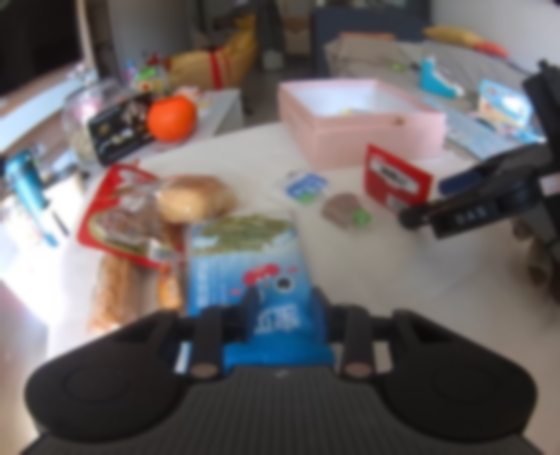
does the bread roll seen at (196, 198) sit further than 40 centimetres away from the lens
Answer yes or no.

No.

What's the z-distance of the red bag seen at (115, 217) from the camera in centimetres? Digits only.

18.9

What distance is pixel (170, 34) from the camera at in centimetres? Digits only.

325.5

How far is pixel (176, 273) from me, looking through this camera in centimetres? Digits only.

17.5

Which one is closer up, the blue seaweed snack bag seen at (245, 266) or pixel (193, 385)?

pixel (193, 385)

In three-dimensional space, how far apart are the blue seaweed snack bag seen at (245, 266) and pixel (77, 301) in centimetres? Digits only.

16.9

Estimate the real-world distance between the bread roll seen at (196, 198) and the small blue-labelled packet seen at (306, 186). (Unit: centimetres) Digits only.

11.8

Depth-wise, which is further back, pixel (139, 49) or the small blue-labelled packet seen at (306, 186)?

pixel (139, 49)

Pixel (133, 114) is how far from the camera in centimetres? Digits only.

66.8

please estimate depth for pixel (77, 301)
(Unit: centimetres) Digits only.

18.4

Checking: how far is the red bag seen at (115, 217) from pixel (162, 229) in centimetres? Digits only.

4.4

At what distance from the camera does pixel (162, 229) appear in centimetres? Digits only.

21.4

